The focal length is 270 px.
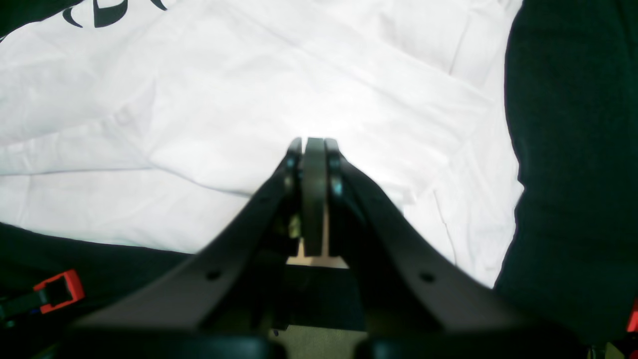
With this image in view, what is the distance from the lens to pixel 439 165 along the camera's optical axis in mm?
191

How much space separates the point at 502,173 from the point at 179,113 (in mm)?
240

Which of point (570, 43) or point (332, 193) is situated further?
point (570, 43)

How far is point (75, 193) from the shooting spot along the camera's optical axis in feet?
0.776

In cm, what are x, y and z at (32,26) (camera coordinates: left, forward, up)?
(23.8, 22.1, 12.7)

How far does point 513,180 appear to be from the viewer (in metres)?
0.188

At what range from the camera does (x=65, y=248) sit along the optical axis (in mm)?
244

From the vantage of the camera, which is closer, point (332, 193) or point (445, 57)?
point (332, 193)

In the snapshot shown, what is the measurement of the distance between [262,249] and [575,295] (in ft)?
0.783

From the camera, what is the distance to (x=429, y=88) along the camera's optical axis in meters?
0.187

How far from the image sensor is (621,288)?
7.32 inches

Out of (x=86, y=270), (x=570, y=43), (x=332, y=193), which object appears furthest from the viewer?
(x=86, y=270)

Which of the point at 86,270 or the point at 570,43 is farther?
the point at 86,270

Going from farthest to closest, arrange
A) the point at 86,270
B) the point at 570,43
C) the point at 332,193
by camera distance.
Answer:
the point at 86,270 → the point at 570,43 → the point at 332,193

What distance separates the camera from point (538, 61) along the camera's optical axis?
0.579 feet

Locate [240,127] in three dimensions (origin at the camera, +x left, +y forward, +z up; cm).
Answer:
(6.0, 20.7, 4.0)

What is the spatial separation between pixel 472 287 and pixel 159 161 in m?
0.230

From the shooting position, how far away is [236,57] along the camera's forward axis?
20.2cm

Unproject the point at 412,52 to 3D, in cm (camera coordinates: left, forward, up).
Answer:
(-6.3, 18.6, 8.7)

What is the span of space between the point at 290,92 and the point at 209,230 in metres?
0.126

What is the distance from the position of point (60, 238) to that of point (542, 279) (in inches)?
15.59

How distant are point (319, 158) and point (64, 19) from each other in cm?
26.7

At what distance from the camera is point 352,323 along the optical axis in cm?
21.4
